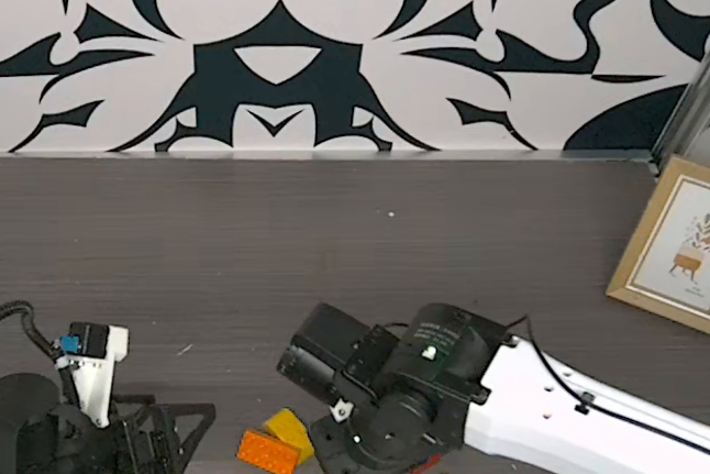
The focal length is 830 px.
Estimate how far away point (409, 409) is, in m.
0.52
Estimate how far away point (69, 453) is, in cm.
71.1
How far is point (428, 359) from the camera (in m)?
0.53
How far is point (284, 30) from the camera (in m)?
1.11
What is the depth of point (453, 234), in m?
1.18
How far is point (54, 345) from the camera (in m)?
0.73
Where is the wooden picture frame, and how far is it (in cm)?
(705, 237), 101.1 cm
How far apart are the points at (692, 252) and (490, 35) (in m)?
0.38
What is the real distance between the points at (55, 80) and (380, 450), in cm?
76.0
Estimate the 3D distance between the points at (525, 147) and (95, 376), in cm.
82.3
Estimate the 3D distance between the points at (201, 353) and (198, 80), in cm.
39.0
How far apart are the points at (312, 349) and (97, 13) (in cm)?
66.7
